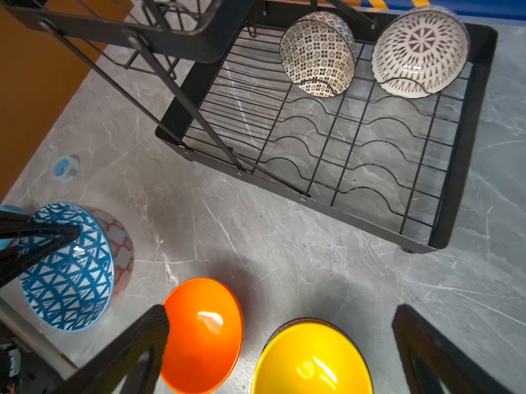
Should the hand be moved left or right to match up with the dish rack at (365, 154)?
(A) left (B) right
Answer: B
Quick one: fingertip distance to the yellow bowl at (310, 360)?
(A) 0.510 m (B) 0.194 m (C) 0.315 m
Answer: B
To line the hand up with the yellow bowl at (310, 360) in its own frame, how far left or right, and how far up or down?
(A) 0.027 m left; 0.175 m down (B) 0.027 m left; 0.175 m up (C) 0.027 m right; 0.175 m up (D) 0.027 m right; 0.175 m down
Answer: D
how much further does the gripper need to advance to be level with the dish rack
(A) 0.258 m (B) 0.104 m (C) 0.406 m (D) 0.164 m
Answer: A
